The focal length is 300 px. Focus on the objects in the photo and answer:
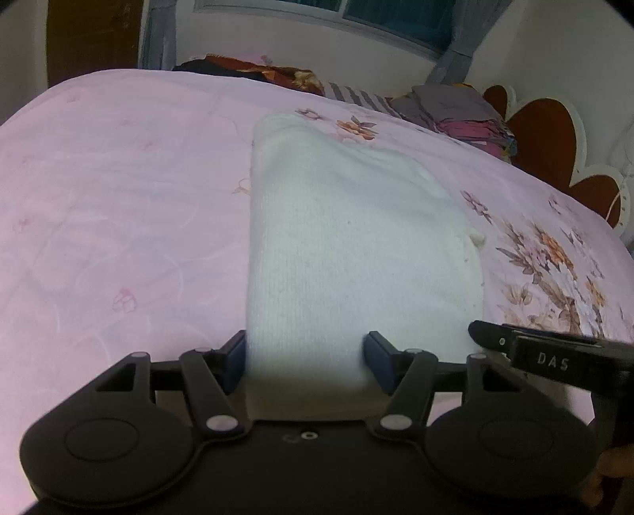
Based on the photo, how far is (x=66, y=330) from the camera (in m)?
0.115

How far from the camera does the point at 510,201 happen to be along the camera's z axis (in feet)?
1.329

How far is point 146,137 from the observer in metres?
0.242

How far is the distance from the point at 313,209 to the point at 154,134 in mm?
204

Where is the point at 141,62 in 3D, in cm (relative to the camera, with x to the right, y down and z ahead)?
(-98.5, -120.0, 118.4)

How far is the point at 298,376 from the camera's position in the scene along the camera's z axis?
130mm

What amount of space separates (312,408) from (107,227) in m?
0.171

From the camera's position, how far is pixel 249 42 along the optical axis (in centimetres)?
135.6

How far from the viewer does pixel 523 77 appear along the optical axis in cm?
124.0

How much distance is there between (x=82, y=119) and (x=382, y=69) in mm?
1869

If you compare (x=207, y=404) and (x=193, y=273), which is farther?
(x=193, y=273)

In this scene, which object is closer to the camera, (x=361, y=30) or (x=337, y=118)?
(x=337, y=118)

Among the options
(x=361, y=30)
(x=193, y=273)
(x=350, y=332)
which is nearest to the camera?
(x=350, y=332)

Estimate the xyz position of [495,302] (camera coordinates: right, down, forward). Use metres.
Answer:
(0.167, 0.031, 0.226)

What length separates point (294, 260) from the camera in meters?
0.156

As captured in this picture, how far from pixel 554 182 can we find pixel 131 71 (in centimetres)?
175.3

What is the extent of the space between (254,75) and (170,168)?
0.952 m

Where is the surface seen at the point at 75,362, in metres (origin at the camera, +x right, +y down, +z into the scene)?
(-0.119, 0.048, 0.107)

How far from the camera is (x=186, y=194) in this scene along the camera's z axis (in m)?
0.206

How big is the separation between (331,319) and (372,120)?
0.399m

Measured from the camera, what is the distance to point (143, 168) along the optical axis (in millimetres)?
212

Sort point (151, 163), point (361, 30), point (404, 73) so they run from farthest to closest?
point (404, 73) → point (361, 30) → point (151, 163)

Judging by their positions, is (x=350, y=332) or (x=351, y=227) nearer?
(x=350, y=332)
